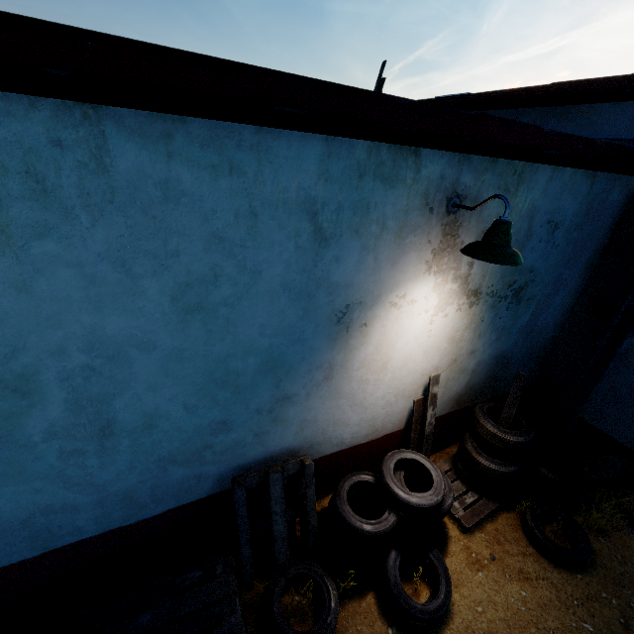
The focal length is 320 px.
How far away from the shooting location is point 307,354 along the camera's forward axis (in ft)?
9.21

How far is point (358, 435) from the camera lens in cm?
374

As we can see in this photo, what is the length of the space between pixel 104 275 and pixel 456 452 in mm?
4681

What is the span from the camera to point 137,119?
159 centimetres

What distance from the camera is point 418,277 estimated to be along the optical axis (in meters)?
2.97

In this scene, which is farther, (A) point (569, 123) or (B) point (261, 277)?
(A) point (569, 123)

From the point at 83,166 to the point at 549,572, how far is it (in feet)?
18.2

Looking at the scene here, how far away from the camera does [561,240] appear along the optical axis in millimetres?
3711

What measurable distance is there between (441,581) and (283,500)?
1.76 metres

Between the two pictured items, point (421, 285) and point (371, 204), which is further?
point (421, 285)

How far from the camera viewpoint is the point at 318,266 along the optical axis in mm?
2447

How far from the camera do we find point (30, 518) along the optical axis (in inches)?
93.0

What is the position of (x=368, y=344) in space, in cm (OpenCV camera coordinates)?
(50, 27, 309)

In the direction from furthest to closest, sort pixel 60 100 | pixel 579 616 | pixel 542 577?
1. pixel 542 577
2. pixel 579 616
3. pixel 60 100

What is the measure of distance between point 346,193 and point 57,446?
2682 mm

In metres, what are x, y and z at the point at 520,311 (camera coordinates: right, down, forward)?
(2.60, -0.07, 4.05)

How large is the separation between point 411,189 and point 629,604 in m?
4.81

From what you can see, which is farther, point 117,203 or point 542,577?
point 542,577

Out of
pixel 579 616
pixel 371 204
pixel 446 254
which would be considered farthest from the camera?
pixel 579 616

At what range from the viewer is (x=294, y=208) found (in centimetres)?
215

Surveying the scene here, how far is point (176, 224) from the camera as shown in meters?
1.89

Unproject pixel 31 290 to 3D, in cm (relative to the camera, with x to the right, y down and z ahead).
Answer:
(-156, -14, 173)

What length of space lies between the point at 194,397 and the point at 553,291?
4514 mm
